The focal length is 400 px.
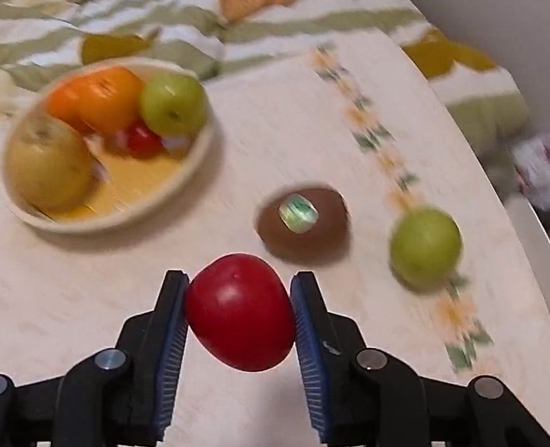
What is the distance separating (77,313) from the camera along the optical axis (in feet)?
0.839

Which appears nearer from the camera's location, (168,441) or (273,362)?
(273,362)

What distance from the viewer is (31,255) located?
0.911 ft

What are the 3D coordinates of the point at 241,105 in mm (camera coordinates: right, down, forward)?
(-32, -113, 369)

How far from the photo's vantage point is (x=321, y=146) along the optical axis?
341 millimetres

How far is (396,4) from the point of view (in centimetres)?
79.5

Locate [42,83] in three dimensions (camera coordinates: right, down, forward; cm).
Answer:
(-46.0, -27.3, 65.6)

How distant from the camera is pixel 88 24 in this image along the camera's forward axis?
810 mm

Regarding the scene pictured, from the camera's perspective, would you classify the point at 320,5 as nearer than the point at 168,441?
No

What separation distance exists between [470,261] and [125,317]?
0.257m

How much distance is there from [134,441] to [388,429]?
0.047 m

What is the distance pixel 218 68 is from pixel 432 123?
1.555 feet

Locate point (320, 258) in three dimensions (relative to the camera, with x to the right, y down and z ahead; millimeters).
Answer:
(33, 25, 285)

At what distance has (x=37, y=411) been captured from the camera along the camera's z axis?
62 mm

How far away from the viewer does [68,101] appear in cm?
31.1

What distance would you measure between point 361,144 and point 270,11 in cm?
63.1

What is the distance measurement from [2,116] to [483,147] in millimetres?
874

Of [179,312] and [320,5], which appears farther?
[320,5]

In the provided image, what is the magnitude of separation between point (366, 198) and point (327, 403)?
25.6 cm

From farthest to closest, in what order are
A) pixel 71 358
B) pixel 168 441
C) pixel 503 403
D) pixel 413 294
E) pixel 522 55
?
pixel 522 55 > pixel 413 294 > pixel 71 358 > pixel 168 441 > pixel 503 403

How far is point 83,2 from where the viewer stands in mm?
877

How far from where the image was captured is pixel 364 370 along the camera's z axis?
76 millimetres

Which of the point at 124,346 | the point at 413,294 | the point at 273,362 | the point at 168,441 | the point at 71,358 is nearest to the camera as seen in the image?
the point at 124,346
